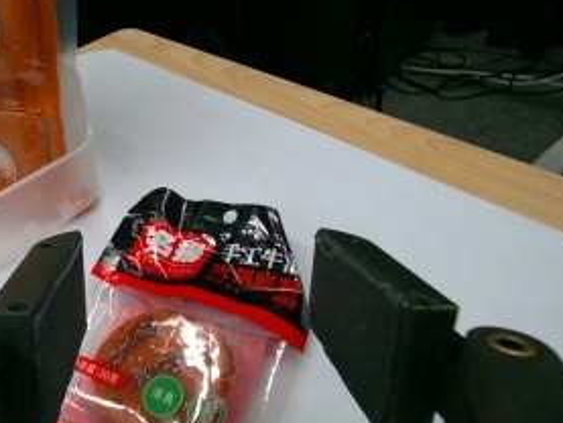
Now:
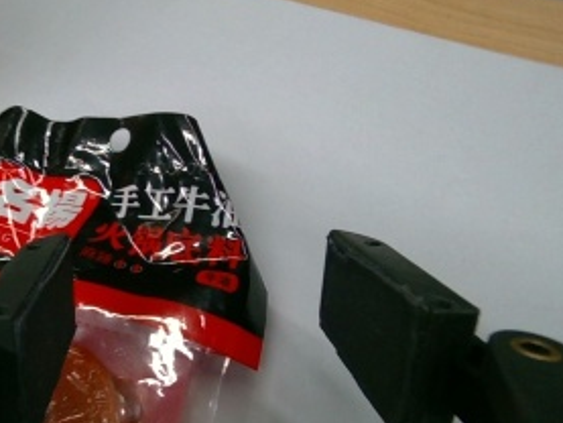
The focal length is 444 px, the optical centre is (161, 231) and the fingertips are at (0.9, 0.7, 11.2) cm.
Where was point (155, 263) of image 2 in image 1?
[248, 288]
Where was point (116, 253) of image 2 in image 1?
[225, 280]
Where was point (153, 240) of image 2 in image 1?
[248, 276]
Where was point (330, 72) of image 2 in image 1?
[361, 190]
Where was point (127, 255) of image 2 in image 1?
[231, 282]
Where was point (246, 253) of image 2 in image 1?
[301, 288]
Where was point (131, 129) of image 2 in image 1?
[237, 210]
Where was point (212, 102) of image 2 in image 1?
[282, 199]
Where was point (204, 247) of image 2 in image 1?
[277, 282]
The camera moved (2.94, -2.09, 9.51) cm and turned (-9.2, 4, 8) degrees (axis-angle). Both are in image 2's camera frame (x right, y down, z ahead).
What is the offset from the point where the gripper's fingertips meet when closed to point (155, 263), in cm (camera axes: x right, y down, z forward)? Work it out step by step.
Same point in image 1: (248, 288)
Lens distortion: small
Without the rotation = (248, 288) rotated by (9.2, -4, -8) degrees = (218, 206)
Shift in x = 218 - 155 = 63 px
Pixels from centre = 218 - 161 = 57 px
Depth = (focal length × move right - pixels from centre × move ahead) / shift = (444 × 2.94 - 57 × 9.51) / 63 = (1305.36 - 542.07) / 63 = 763.29 / 63 = 12.1 cm
Right of the camera = (x - centre x) × depth / focal length = (155 - 161) × 12.1 / 444 = -0.2 cm
Down from the camera = (y - centre y) × depth / focal length = (263 - 231) × 12.1 / 444 = 0.9 cm
Offset = (right, down, depth) - fingertips = (-0.2, 0.9, 12.1) - (0.9, 0.7, 11.2) = (-1.1, 0.2, 0.9) cm
Is that point where the fingertips would close? maybe
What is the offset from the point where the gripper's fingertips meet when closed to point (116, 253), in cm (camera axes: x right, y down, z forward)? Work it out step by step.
Same point in image 1: (225, 280)
Lens distortion: small
Without the rotation = (225, 280) rotated by (9.2, -4, -8) degrees = (195, 201)
Shift in x = 195 - 116 = 79 px
Pixels from centre = 195 - 161 = 34 px
Depth = (focal length × move right - pixels from centre × move ahead) / shift = (444 × 2.94 - 34 × 9.51) / 79 = (1305.36 - 323.34) / 79 = 982.02 / 79 = 12.4 cm
Right of the camera = (x - centre x) × depth / focal length = (116 - 161) × 12.4 / 444 = -1.3 cm
Down from the camera = (y - centre y) × depth / focal length = (253 - 231) × 12.4 / 444 = 0.6 cm
Offset = (right, down, depth) - fingertips = (-1.3, 0.6, 12.4) - (0.9, 0.7, 11.2) = (-2.2, -0.1, 1.2) cm
Is that point where the fingertips would close? maybe
